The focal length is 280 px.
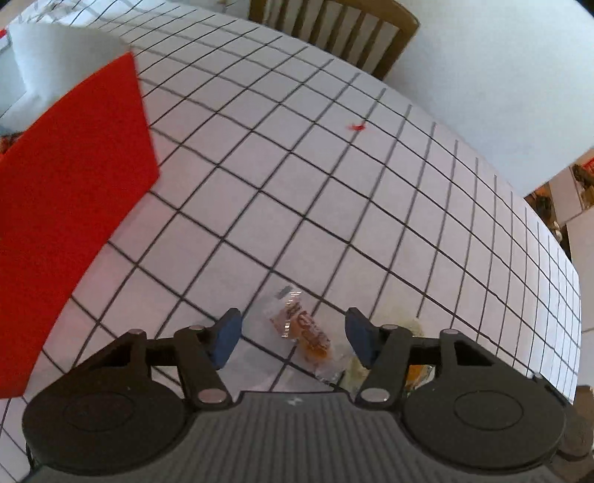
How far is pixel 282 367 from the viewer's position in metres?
0.160

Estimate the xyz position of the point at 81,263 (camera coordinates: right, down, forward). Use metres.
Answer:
(-0.134, 0.010, 0.138)

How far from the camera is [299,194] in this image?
20.6 cm

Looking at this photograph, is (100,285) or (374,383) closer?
(374,383)

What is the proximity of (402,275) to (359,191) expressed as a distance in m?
0.076

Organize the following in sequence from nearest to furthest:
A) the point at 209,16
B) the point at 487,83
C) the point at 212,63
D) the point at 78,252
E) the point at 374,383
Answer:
1. the point at 374,383
2. the point at 78,252
3. the point at 212,63
4. the point at 209,16
5. the point at 487,83

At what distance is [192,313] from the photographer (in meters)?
0.158

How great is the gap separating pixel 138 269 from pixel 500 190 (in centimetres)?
40.7

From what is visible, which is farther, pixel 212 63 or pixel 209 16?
pixel 209 16

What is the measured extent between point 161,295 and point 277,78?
23.3 cm

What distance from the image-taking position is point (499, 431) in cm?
3.6

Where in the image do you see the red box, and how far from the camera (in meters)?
(74, 178), 0.101 meters

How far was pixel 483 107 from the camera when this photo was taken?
2.341 feet

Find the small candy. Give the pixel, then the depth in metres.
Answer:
(302,328), 0.159 metres

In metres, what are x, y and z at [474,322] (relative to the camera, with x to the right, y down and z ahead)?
(0.164, 0.068, 0.208)

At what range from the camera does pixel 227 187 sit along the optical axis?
0.633 feet

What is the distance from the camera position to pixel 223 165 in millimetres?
199

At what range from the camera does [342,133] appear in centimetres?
24.1

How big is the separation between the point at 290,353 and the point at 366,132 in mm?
211
